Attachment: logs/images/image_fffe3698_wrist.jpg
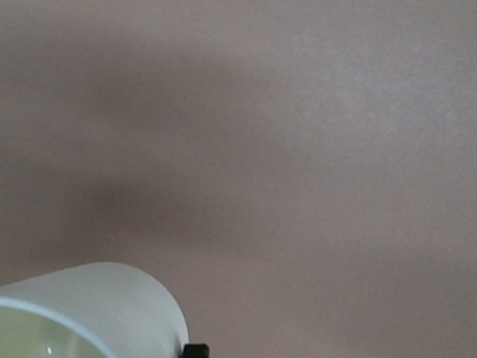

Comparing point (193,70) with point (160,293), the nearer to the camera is point (160,293).
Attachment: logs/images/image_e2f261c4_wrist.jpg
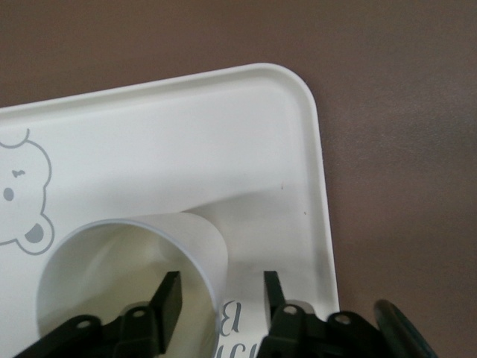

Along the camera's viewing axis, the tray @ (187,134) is 19.0 centimeters out.
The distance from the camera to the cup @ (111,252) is 16.0 centimeters.
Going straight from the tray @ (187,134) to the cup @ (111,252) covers 8.5 centimeters.
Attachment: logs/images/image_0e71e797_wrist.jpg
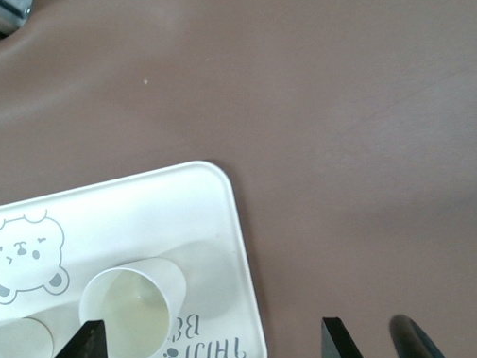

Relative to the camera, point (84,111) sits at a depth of 37.4 centimeters.
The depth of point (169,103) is 36.3 centimeters.
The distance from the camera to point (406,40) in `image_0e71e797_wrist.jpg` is 33.5 centimeters.
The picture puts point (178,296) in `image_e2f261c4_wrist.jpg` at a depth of 15.2 centimeters.
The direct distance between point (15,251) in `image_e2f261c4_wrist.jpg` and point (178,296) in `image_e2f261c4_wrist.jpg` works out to 14.4 centimeters.
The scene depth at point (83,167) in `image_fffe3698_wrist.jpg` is 31.9 centimeters.
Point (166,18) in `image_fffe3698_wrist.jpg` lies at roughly 30.3 centimeters from the camera.
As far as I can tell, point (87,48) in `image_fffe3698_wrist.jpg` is 30.7 centimeters from the camera.
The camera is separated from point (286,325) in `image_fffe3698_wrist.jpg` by 33.6 centimeters.
